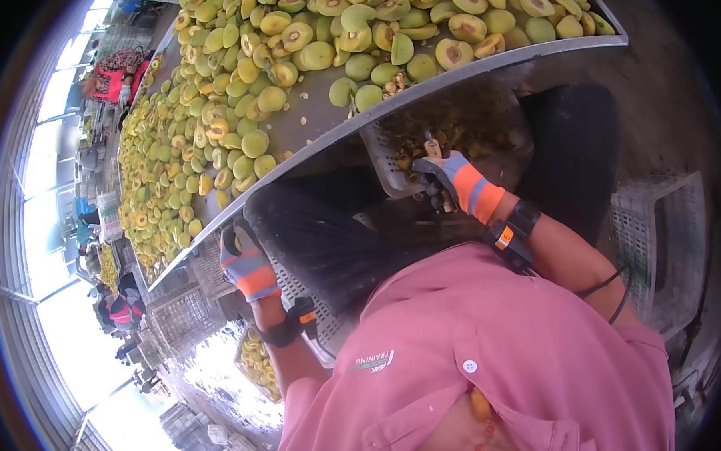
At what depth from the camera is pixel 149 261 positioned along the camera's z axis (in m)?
1.094

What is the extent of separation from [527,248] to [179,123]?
100.5cm

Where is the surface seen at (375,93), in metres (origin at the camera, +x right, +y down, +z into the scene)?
(0.022, -0.217, 0.363)

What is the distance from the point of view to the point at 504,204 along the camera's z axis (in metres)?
0.286

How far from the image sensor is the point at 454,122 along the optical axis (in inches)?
21.95

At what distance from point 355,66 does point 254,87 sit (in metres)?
0.249

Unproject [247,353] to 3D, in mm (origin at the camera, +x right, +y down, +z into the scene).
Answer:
(-575, 625, 1012)

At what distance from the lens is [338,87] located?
393mm

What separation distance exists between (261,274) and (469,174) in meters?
0.324

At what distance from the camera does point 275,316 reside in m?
0.332

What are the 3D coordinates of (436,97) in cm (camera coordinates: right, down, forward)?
(18.7, -32.8, 54.1)

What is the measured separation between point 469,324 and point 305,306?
0.888 feet

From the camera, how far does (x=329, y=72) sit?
1.366 feet

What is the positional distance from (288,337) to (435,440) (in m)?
0.283

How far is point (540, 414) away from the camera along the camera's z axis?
0.301 ft

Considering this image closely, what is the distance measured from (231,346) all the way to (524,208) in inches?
91.38

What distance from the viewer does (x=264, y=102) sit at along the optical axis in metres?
0.440

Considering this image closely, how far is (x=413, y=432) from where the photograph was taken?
118mm
